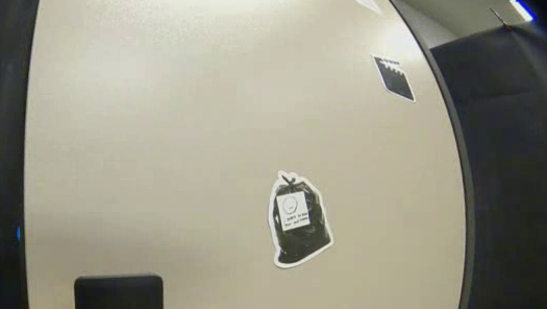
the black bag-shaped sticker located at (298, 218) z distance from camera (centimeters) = 18.7
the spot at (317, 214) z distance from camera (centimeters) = 19.4
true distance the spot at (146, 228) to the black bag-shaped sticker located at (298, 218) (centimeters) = 8.3
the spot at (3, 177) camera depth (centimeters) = 45.3
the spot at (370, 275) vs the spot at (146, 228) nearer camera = spot at (146, 228)
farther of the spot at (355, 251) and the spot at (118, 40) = spot at (355, 251)
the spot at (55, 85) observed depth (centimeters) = 14.8
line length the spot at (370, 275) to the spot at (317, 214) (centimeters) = 6.0
